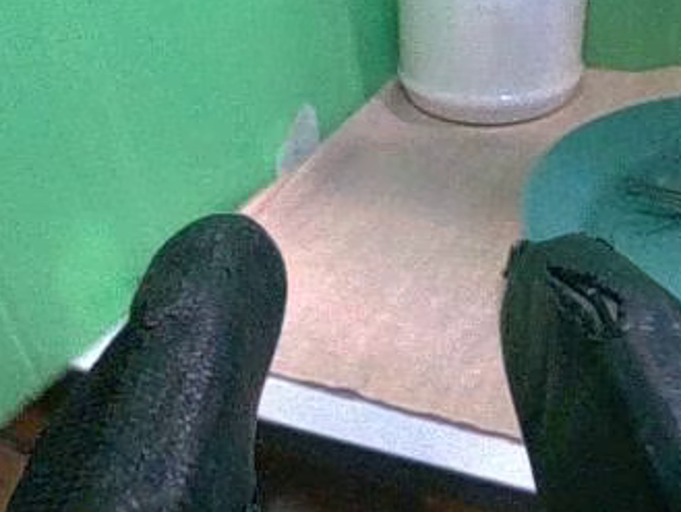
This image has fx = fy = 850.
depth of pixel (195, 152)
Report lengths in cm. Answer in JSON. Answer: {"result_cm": 36.5}
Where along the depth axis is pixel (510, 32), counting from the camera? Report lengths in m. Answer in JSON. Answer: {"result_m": 0.435}
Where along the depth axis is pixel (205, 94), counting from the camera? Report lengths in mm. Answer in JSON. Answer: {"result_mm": 362}
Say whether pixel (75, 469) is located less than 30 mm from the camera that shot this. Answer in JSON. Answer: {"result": false}
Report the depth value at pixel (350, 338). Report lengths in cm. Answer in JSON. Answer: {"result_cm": 32.2}
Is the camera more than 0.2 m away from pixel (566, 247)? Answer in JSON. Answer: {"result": false}
